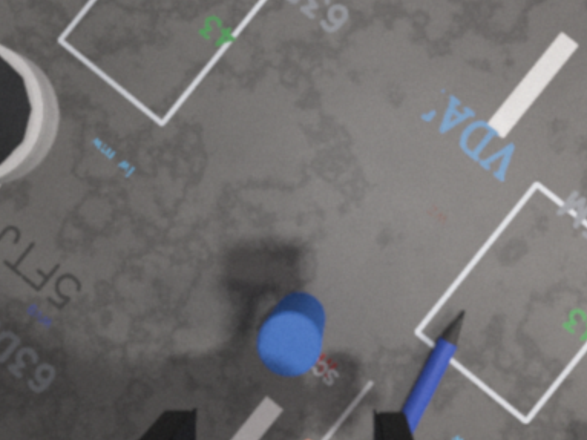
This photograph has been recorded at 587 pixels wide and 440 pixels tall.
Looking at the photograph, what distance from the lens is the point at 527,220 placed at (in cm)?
30.0

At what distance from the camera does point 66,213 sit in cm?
33.1

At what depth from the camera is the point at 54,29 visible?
33.0 centimetres

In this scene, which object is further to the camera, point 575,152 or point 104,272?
point 104,272

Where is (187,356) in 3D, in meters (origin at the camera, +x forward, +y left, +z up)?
(0.324, 0.067, -0.087)

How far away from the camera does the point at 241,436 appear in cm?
32.1

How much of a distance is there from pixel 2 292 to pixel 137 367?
0.101 meters

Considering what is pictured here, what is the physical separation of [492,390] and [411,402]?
0.054 meters

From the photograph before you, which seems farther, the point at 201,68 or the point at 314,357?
the point at 201,68

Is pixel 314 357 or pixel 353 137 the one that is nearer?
pixel 314 357

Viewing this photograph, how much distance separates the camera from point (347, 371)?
0.314 meters

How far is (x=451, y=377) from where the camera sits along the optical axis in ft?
1.007

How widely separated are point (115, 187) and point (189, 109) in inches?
2.76

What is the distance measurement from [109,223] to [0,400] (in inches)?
5.31

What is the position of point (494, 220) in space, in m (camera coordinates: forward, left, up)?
(0.302, -0.128, 0.000)

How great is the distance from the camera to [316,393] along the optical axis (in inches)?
12.44

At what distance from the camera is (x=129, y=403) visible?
0.328 meters

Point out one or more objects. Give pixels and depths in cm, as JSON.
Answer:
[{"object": "cylinder", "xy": [291, 334], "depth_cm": 25.3}, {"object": "marker", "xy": [429, 377], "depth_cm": 29.7}]
